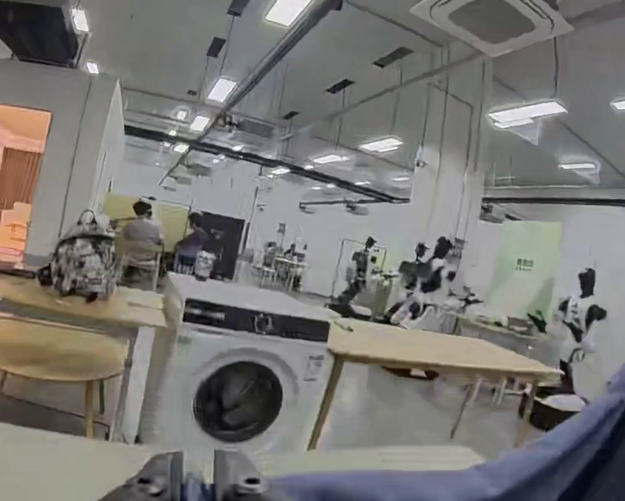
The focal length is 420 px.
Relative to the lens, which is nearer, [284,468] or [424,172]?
[284,468]

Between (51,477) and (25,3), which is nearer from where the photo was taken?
(51,477)

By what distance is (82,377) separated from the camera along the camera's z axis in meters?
1.36

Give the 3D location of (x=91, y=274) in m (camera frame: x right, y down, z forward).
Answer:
(-0.807, 0.087, 1.393)

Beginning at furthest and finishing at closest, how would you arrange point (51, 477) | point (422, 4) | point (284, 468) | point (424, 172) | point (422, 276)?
1. point (424, 172)
2. point (422, 276)
3. point (422, 4)
4. point (284, 468)
5. point (51, 477)

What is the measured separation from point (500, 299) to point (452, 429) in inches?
116.43

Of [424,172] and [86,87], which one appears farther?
[424,172]

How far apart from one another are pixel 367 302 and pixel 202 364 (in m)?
5.86

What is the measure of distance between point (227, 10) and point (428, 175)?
4.65 meters

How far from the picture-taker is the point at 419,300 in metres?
4.75

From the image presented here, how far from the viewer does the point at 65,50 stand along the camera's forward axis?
4.67 m

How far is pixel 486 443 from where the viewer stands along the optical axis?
298.4 centimetres

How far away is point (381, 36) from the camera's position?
7.29m

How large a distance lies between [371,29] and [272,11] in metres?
3.83

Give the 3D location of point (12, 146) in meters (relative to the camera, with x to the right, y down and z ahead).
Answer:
(-4.340, -1.645, 5.006)

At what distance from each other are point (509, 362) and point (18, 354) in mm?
2532

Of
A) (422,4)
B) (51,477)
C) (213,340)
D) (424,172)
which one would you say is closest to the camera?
(51,477)

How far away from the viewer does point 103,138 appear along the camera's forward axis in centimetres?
549.5

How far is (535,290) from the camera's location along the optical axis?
491.3cm

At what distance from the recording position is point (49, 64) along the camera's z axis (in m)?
5.04

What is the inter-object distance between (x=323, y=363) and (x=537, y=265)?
4424 mm

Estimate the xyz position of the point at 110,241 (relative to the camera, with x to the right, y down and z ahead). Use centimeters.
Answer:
(-77.8, -4.0, 150.1)

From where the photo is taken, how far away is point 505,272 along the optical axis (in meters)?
5.53
